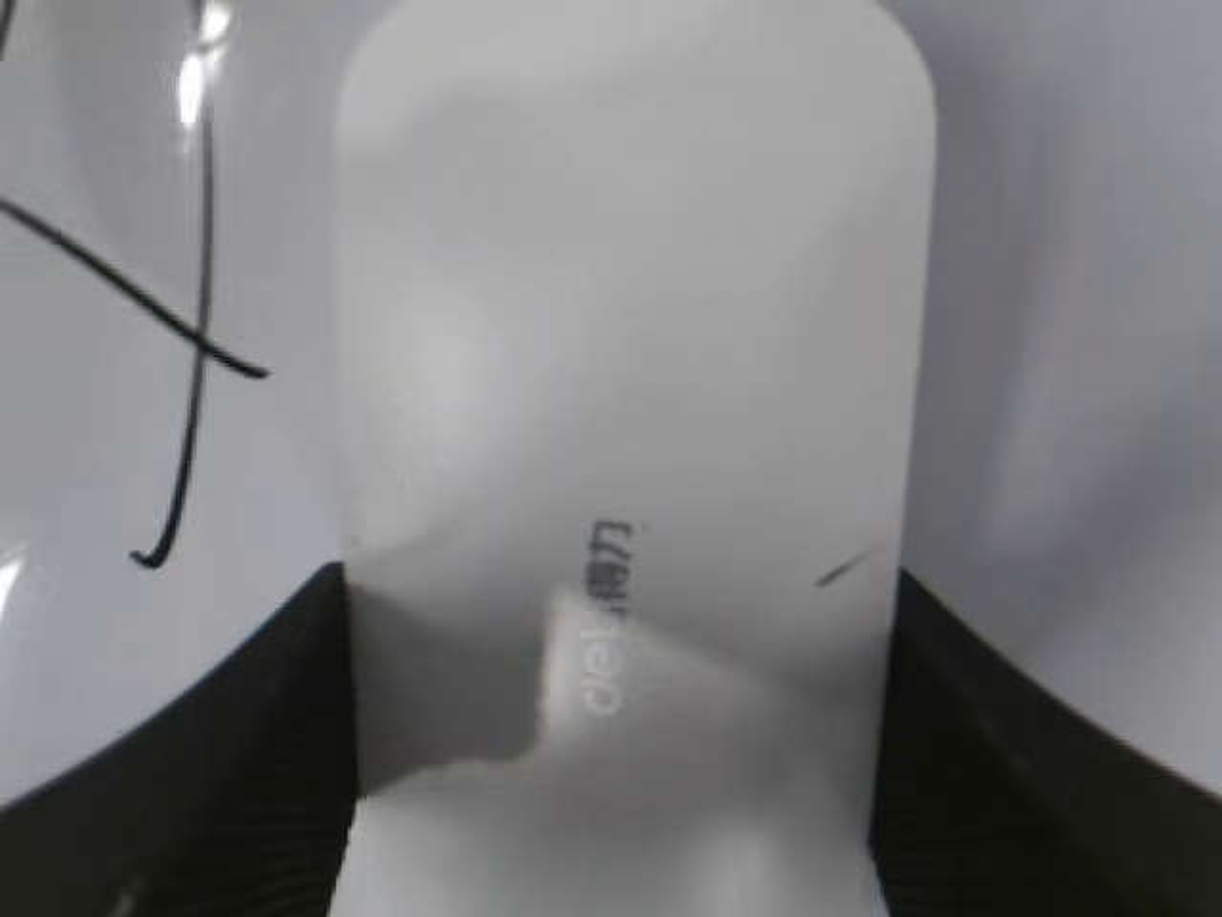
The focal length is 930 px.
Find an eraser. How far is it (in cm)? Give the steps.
Location: (619, 459)
Edges: (348, 457), (908, 460)
Apparent size = sqrt((908 - 348)^2 + (460 - 457)^2) = 560 px
True size: about 5.8 cm
Distance from the camera = focal length * true size / apparent size = 930 * 5.8 / 560 = 9.6 cm
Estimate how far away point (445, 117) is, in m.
0.090
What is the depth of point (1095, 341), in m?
0.120
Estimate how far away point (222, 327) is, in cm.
13.0
